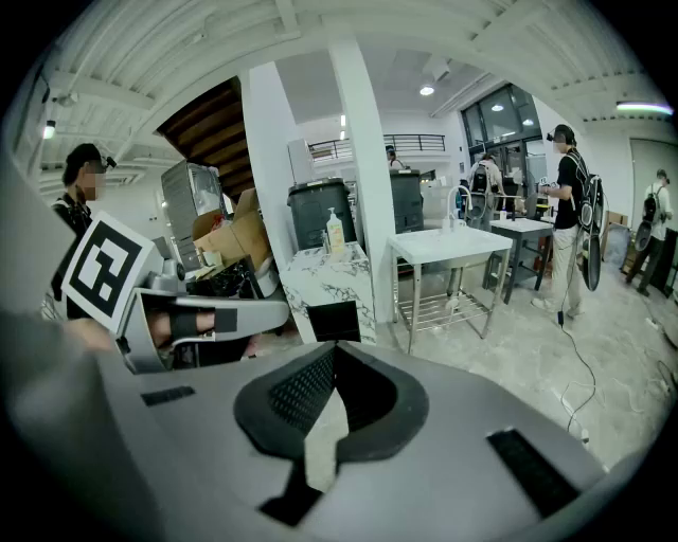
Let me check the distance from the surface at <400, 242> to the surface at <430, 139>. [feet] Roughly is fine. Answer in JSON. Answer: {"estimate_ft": 25}
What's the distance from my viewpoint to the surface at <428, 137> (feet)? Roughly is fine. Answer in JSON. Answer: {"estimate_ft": 17}
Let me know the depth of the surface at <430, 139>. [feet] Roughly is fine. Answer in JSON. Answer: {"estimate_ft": 17}
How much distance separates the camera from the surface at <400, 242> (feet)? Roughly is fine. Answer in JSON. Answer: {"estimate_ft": 3}
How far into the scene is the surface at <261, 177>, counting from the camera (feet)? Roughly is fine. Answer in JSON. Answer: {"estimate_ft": 4}
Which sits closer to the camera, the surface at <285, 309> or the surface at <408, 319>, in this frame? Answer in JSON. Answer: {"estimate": "surface at <285, 309>"}
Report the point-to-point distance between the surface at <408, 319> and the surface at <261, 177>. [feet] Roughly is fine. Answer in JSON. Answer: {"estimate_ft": 6}
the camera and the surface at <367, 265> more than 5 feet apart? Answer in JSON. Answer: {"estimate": false}
